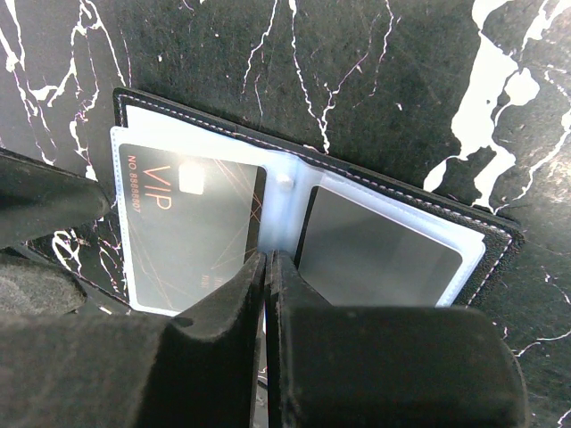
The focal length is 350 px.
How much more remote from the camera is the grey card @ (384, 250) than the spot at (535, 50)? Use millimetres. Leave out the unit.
32
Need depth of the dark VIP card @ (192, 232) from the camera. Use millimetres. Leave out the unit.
148
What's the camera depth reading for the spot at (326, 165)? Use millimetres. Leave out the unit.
120
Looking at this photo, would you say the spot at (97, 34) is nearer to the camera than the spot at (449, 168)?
no
